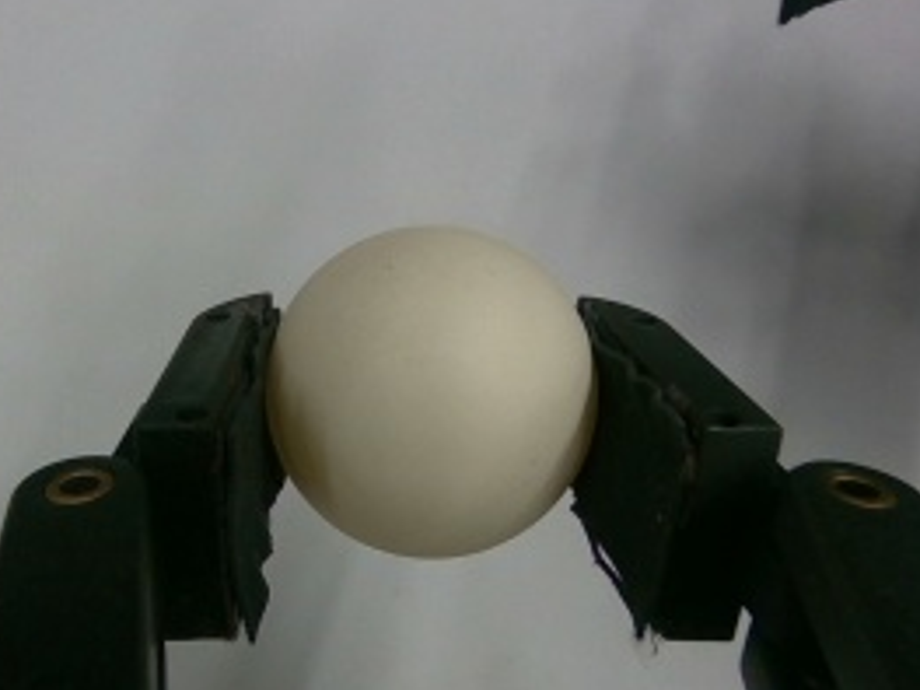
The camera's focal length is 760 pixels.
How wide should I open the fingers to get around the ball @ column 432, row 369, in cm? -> roughly 3.5 cm
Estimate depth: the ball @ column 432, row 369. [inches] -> roughly 2.8 in
